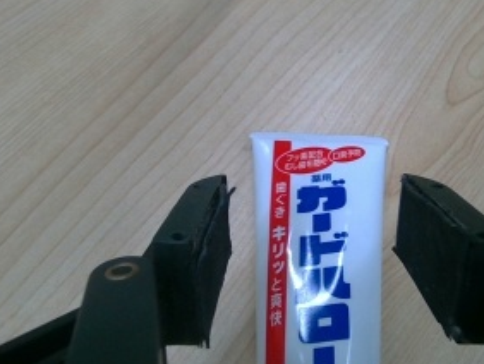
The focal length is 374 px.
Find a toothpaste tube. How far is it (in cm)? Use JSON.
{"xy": [321, 260], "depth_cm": 13.8}
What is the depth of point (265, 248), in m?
0.14
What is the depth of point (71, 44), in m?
0.19
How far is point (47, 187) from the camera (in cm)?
17.1
